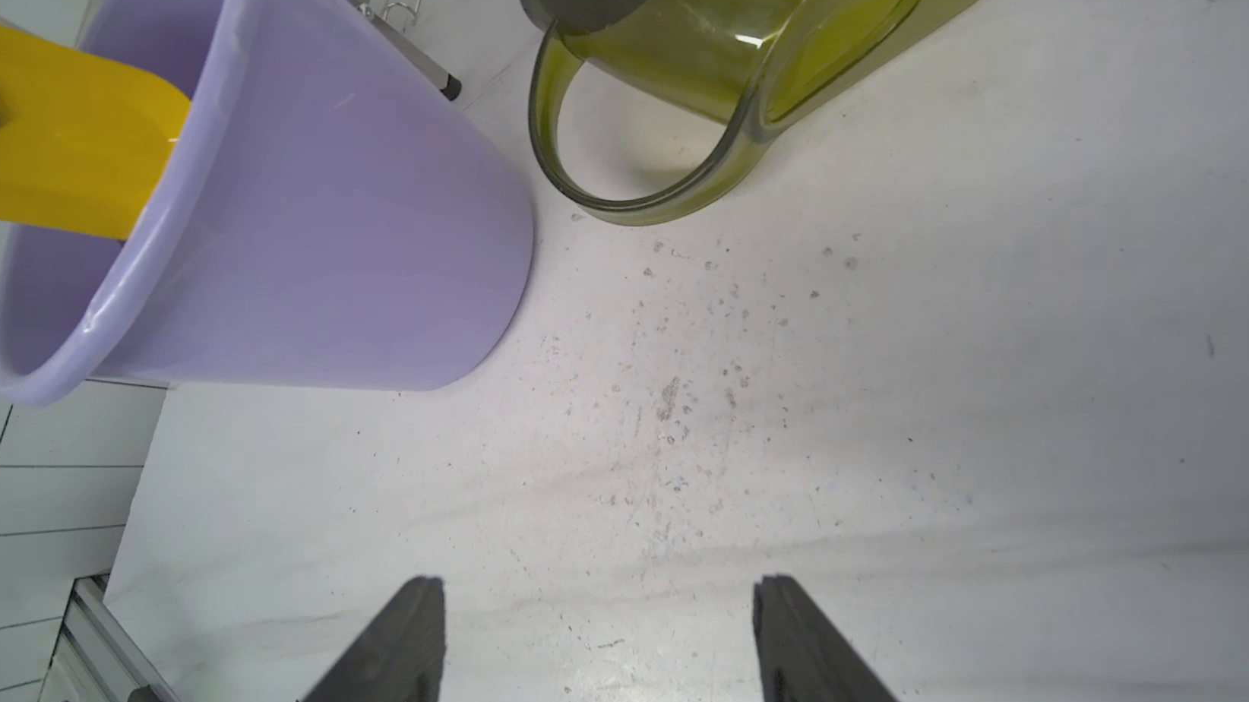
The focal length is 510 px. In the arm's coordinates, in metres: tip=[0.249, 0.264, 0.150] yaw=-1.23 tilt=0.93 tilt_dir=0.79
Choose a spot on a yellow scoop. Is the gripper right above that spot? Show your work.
Yellow scoop: pixel (66, 168)
Going straight down, the gripper lands at: (772, 552)
Offset right in the image ≈ -0.193 m
Offset up in the image ≈ 0.121 m
Image right, in the arm's axes = (cos(yaw), sin(yaw)) = (cos(-1.23), sin(-1.23)) = (0.334, -0.942)
Image up, in the arm's axes = (-sin(yaw), cos(yaw)) = (0.942, 0.334)
Move = offset right × image right + offset up × image up = -0.193 × (0.334, -0.942) + 0.121 × (0.942, 0.334) = (0.050, 0.222) m
Target = tip + move = (0.249, 0.264) + (0.050, 0.222) = (0.299, 0.486) m
Distance to move = √(0.050² + 0.222²) = 0.228 m
Lined up (within 0.02 m)? 0.228 ≥ 0.02, so no
